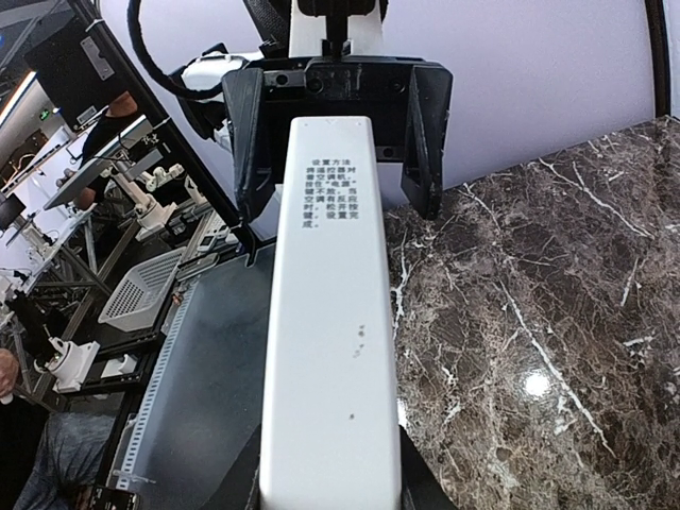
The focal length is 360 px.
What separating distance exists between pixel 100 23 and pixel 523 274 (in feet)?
2.748

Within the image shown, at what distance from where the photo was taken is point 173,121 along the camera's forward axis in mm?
649

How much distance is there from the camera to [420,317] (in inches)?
19.40

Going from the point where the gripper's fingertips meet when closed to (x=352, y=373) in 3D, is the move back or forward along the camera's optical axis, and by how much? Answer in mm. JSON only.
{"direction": "back", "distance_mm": 20}

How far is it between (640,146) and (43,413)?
5.219 ft

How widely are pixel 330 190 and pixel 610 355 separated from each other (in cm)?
40.1

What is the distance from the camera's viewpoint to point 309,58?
17.4cm

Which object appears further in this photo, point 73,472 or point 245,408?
point 73,472

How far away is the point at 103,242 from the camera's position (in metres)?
3.318

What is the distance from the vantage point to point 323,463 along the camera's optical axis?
0.206 feet

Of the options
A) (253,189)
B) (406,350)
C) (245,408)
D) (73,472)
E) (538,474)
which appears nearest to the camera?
(538,474)

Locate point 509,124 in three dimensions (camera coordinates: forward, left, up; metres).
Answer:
(0.605, -0.341, 0.248)

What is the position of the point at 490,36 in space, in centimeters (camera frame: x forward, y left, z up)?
(50.8, -27.7, 37.7)

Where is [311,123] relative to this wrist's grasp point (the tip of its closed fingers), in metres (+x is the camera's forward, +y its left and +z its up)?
(0.026, 0.007, 0.097)

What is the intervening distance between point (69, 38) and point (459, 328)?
3.091 feet

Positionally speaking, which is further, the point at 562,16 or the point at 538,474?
the point at 562,16

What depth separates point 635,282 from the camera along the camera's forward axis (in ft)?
1.148

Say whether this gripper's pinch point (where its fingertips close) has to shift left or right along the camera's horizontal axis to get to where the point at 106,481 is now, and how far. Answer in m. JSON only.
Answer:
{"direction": "left", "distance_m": 0.049}

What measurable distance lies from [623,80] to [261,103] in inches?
31.01

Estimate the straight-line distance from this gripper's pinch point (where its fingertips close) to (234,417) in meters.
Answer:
0.479

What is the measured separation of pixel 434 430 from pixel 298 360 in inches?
14.20

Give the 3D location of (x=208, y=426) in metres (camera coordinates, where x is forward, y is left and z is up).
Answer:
(0.513, 0.192, -0.271)

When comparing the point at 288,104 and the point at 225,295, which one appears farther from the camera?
the point at 225,295

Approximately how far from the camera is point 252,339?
61.9cm

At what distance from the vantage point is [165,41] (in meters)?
0.542

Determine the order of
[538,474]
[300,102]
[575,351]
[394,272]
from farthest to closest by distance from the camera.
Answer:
[394,272], [575,351], [300,102], [538,474]

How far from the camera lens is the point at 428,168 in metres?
0.128
